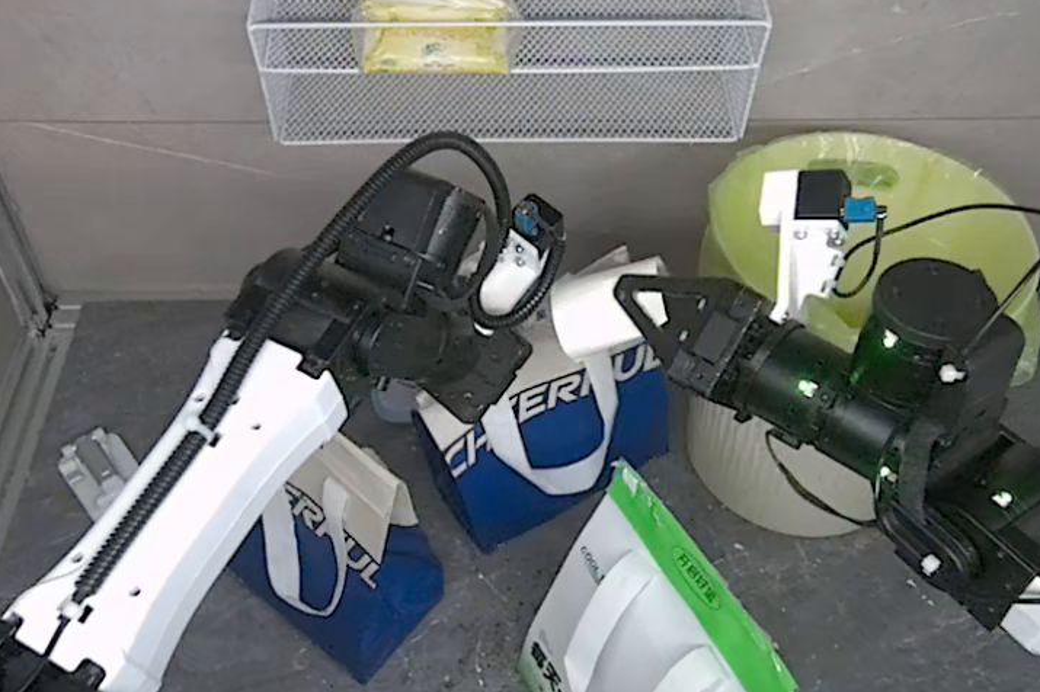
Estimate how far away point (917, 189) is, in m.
0.958
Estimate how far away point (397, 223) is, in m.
0.586
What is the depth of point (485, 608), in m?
0.985
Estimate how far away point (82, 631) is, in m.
0.460
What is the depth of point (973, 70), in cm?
104.3
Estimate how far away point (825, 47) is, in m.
1.025
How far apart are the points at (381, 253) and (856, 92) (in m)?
0.678
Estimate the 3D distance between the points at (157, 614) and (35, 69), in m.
0.761
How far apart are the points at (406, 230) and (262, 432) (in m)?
0.148
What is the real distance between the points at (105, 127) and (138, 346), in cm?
24.3
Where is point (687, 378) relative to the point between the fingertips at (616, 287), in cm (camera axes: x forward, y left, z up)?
-7.7, -3.0, -5.8
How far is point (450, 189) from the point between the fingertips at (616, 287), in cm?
12.8
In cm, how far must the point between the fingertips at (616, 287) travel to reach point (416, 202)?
14.7
